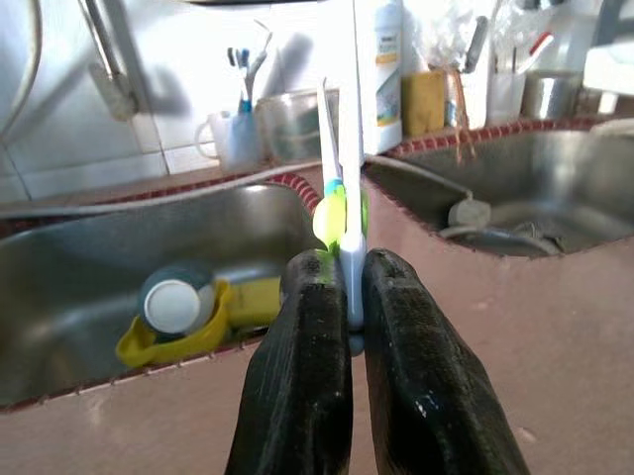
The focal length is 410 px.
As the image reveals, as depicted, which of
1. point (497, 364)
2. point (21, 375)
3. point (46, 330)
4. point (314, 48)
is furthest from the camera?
point (314, 48)

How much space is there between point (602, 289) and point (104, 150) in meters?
0.58

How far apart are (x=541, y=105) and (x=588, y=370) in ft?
1.81

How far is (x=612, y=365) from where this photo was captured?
206 mm

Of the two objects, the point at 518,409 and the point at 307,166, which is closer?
the point at 518,409

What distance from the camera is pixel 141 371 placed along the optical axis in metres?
0.24

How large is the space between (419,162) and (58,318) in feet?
1.75

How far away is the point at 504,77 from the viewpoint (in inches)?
23.43

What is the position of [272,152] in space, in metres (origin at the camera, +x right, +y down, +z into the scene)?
(-0.058, -0.110, 0.524)

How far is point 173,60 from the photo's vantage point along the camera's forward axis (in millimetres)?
523

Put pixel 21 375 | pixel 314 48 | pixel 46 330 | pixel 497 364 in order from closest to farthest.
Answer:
pixel 497 364 < pixel 21 375 < pixel 46 330 < pixel 314 48

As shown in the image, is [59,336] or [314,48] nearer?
[59,336]

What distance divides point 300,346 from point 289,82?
0.57 m

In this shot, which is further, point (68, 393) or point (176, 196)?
point (176, 196)

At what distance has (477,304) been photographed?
0.26 metres

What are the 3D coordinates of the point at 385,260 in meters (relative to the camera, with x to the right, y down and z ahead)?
(0.015, 0.005, 0.088)

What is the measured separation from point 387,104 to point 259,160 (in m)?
0.19

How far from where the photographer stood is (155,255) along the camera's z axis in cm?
53.5

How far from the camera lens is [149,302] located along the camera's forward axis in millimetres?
396

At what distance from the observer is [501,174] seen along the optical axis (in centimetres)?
63.9

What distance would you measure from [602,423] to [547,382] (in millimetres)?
27

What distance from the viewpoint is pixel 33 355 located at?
0.48 metres

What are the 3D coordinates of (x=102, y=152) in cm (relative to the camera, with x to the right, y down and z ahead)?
(-29.2, -11.4, 54.5)
